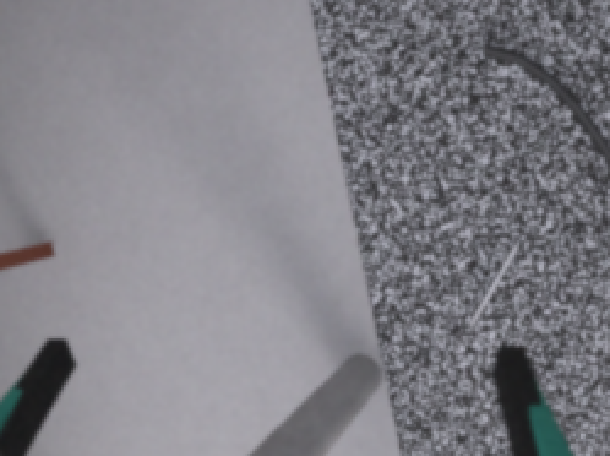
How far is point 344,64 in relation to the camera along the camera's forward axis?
0.894 feet

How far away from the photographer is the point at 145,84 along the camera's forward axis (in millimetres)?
1223

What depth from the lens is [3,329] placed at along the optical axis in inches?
64.73

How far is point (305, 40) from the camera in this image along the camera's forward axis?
3.398 feet

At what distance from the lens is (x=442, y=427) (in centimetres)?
27.2

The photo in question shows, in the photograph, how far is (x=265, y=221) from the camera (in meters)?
1.123

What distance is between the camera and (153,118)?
1.224 metres

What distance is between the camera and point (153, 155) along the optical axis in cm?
123.6
